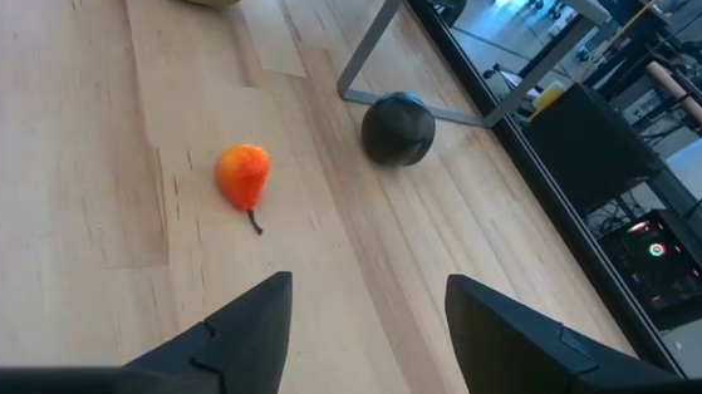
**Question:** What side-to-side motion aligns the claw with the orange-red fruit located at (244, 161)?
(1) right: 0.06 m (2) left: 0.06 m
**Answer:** 2

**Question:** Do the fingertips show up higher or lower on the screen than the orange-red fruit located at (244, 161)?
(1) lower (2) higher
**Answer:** 1

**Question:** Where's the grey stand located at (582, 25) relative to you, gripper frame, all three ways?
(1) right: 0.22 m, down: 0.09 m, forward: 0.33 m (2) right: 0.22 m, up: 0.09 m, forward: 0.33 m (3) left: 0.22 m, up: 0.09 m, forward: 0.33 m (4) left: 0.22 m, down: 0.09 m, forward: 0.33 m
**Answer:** 2

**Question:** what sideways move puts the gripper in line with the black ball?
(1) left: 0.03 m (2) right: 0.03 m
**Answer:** 2

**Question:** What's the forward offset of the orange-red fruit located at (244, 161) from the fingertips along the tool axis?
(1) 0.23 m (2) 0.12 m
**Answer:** 2

